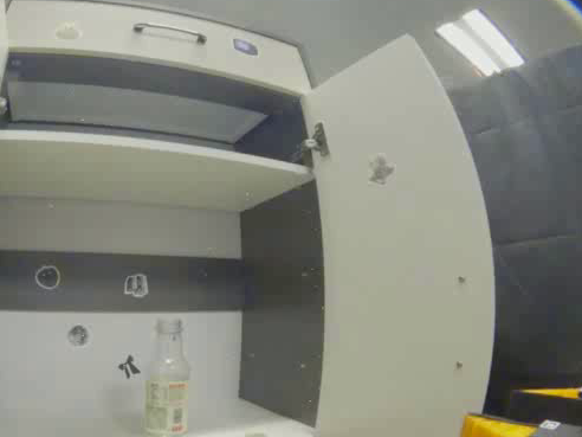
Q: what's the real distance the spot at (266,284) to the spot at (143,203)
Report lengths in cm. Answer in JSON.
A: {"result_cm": 30.6}
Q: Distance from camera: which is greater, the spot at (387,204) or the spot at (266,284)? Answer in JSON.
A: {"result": "spot at (266,284)"}
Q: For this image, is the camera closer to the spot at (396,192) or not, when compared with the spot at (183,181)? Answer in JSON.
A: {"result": true}
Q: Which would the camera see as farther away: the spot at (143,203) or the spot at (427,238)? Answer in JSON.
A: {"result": "spot at (143,203)"}
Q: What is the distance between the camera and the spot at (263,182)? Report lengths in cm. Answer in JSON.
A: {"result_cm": 66.2}
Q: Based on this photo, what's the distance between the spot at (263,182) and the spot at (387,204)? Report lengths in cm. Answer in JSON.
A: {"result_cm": 23.9}
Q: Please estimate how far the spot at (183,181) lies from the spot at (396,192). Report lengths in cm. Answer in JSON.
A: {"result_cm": 34.7}
